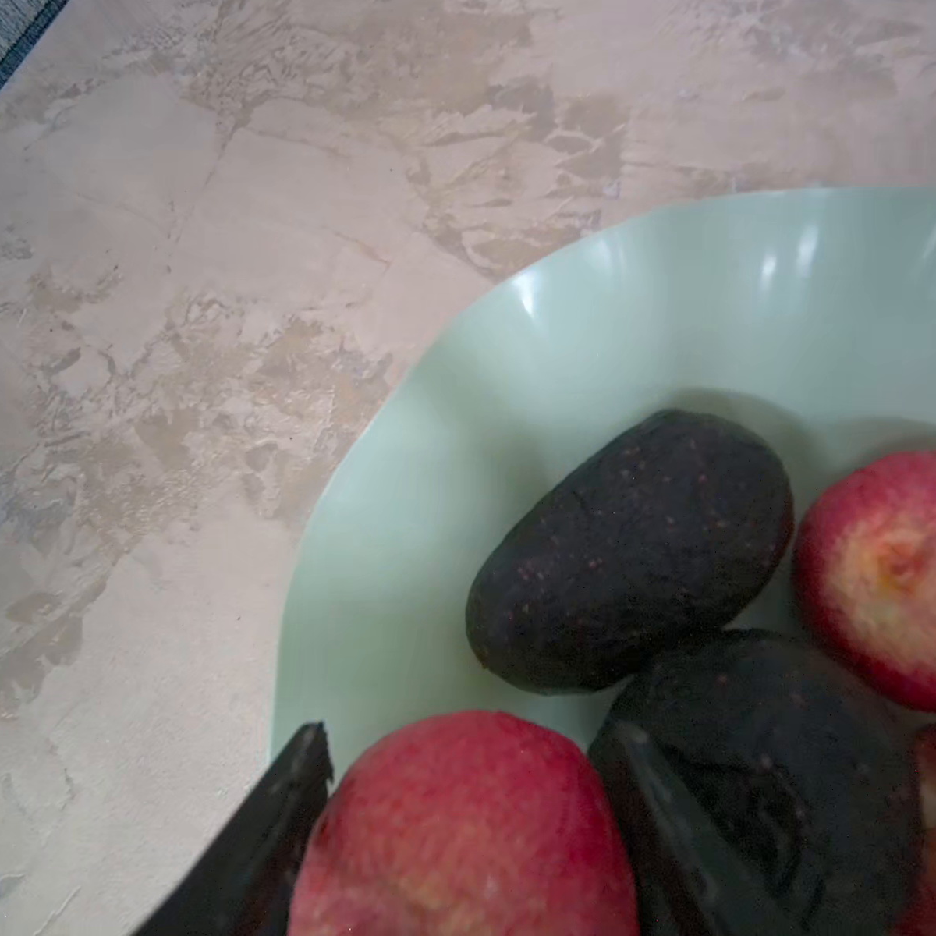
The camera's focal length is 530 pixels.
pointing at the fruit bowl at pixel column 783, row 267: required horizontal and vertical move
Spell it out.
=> Eight centimetres to the right, then seven centimetres up
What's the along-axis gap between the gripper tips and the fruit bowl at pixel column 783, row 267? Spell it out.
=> Eight centimetres
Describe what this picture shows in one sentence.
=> A gripper holds a red, peach-like fruit over a pale green bowl containing dark avocados and more reddish fruit, on a mottled beige surface.
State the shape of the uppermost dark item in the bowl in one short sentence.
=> It is an elongated oval, narrower at one end.
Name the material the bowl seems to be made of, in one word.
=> Plastic
